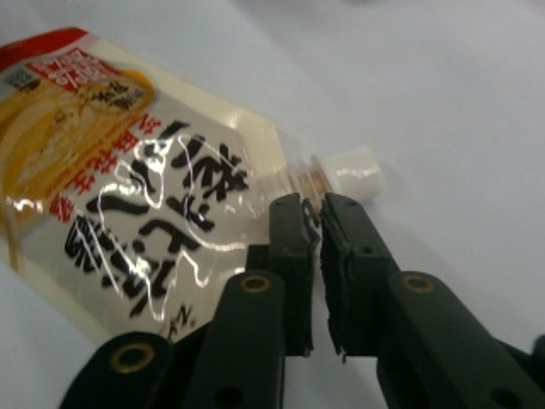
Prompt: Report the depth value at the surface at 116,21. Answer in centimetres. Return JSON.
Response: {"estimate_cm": 17.2}

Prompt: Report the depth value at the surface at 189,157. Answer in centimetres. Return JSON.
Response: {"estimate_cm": 11.6}

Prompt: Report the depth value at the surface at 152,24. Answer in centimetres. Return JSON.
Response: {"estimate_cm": 16.9}

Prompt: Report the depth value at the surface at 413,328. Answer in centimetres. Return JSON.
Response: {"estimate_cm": 6.0}

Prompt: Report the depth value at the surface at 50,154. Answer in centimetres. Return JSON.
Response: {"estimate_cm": 12.1}

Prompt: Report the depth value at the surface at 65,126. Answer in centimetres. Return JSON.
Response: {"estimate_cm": 12.5}

